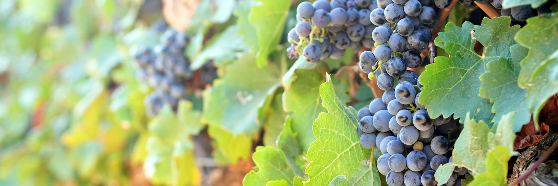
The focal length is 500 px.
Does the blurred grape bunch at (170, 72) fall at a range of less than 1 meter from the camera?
Yes.
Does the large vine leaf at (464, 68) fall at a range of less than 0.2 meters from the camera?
No.
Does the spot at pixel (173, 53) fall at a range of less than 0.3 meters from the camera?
No.
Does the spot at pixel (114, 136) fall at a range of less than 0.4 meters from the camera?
No.
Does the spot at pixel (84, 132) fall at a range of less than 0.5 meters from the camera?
No.
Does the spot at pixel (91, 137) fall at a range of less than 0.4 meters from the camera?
No.
